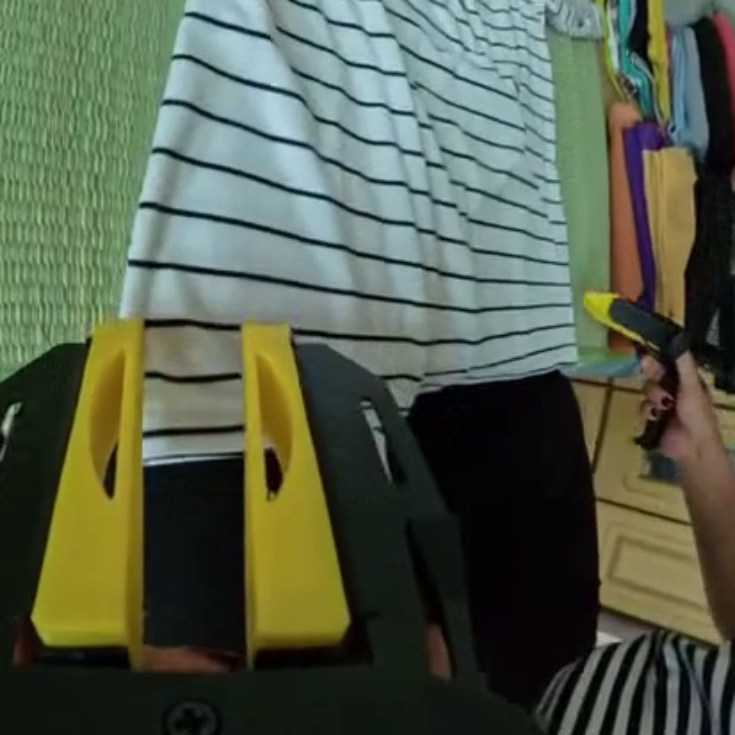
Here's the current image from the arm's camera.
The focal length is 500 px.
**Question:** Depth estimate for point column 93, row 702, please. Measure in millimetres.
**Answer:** 43 millimetres

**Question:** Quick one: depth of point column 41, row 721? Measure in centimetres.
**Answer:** 3.9 centimetres

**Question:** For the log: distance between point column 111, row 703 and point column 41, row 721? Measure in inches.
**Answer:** 0.3 inches

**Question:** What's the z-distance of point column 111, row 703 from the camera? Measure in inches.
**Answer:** 1.7 inches

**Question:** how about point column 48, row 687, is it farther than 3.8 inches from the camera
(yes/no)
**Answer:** no

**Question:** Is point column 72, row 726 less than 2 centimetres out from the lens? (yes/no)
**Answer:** no

